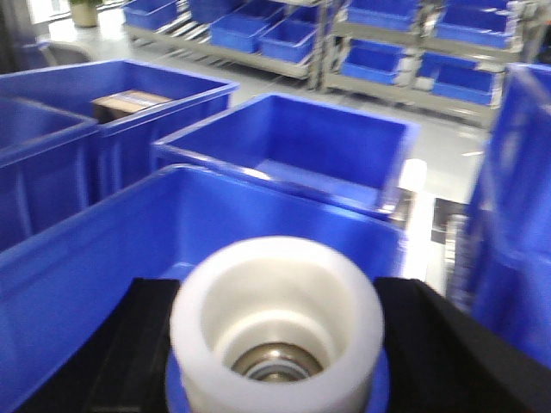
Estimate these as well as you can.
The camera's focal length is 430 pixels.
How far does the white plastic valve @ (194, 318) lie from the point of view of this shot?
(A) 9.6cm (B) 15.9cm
A
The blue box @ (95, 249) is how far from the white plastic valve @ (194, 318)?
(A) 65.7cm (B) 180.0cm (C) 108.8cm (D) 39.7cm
D
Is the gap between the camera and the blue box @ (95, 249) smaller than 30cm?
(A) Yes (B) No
B
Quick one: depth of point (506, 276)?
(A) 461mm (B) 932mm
A
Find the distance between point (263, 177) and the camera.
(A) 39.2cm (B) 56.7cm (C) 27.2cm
B
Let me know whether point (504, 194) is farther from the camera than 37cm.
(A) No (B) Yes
B
